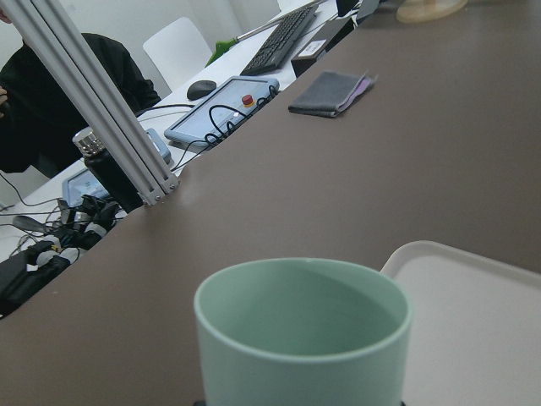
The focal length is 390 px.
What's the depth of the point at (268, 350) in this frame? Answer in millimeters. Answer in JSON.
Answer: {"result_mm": 166}
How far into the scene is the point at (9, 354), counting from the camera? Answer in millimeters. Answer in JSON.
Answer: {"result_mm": 515}
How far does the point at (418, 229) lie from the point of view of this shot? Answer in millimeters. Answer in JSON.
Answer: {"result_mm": 459}
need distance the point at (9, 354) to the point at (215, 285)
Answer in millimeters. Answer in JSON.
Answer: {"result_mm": 513}
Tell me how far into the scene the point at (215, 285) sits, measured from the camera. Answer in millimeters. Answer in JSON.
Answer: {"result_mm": 152}
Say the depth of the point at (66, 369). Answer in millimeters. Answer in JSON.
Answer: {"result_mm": 467}
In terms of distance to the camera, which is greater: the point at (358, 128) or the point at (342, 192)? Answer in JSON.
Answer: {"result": "point at (358, 128)"}
